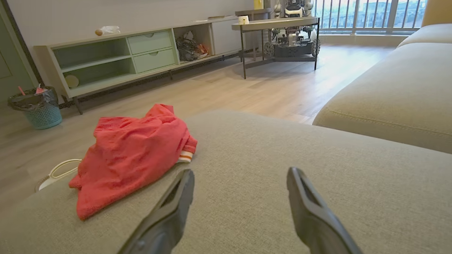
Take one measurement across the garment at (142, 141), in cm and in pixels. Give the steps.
Real size ≈ 19.0 cm
Edges: (70, 181), (181, 120)
Apparent size = √((181 − 70)² + (181 − 120)²) = 127 px
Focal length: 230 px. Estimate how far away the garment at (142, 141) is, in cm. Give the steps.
Distance from the camera = focal length × real size / apparent size = 230 × 19.0 / 127 = 34.4 cm
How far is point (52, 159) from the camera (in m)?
1.220
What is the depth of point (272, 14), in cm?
297.8
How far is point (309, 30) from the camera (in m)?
2.800
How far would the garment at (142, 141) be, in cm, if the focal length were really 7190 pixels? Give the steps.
Distance from the camera = focal length × real size / apparent size = 7190 × 19.0 / 127 = 1075.7 cm
